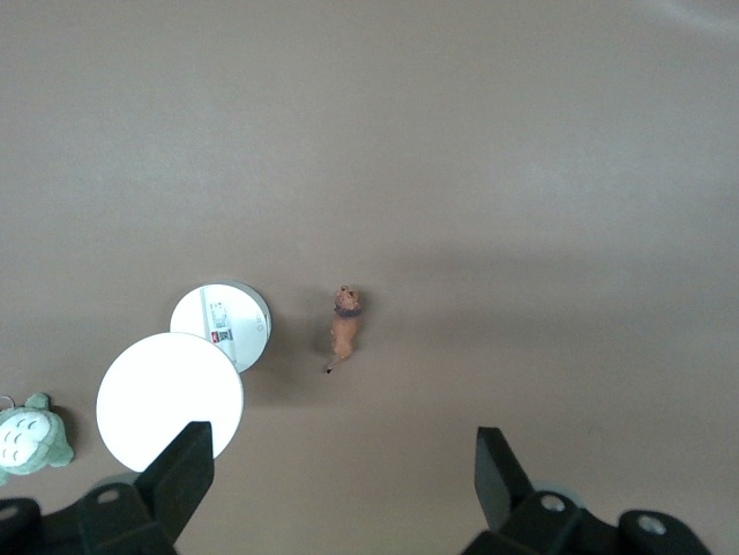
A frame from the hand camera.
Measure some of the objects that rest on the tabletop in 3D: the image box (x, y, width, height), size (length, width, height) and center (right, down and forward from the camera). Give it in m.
brown animal figurine: [327, 286, 34, 87], [0.111, 0.031, 0.074], [-0.032, 0.063, 0.561] m

